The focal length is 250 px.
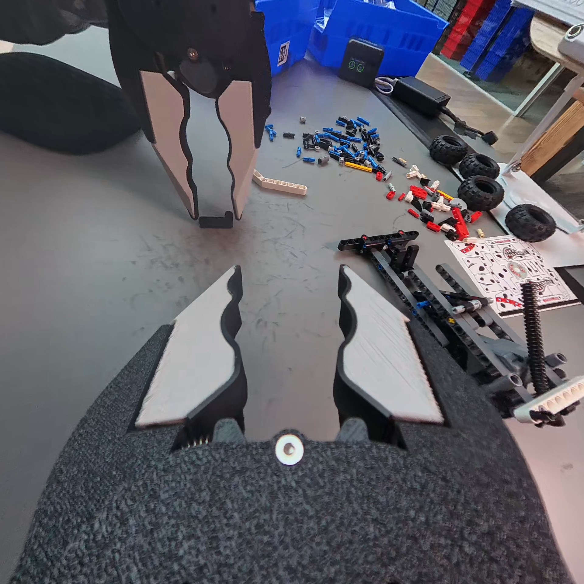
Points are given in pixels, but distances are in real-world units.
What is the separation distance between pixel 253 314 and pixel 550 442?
0.837 feet

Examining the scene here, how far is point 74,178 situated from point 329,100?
16.63 inches

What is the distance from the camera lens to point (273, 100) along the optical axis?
403mm

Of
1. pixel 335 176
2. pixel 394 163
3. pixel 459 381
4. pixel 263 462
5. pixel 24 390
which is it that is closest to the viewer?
pixel 263 462

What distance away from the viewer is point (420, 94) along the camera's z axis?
48.9 centimetres

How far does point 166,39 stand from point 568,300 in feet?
1.483

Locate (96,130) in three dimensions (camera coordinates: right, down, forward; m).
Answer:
(-0.203, -0.168, 0.254)

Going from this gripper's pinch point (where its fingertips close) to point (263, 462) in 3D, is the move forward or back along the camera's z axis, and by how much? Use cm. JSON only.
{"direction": "back", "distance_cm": 10.3}

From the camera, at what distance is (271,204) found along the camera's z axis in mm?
273

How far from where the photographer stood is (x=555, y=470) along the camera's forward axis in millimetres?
182

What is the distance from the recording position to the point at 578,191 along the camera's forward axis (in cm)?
217.8

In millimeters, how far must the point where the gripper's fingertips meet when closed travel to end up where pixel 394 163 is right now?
327

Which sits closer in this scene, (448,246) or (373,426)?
(373,426)

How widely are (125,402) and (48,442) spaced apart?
0.418ft

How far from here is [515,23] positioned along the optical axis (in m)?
3.088

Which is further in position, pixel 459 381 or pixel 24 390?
pixel 24 390

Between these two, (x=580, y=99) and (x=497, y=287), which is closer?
(x=497, y=287)

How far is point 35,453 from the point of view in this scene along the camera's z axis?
0.433ft

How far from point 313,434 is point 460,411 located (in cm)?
12.3

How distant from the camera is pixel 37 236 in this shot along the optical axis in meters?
0.197

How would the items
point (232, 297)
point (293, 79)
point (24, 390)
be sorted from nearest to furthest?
point (232, 297) → point (24, 390) → point (293, 79)

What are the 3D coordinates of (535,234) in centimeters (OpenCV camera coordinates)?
(30.9, -7.3, 31.2)

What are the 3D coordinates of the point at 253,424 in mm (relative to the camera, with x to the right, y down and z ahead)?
(-25, 86, 159)

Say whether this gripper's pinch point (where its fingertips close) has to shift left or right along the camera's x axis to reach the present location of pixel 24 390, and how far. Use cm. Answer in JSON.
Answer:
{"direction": "left", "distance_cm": 15.8}

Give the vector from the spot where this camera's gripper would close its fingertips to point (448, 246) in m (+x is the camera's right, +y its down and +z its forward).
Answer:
(0.188, -0.040, 0.143)

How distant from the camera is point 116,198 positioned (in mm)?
233
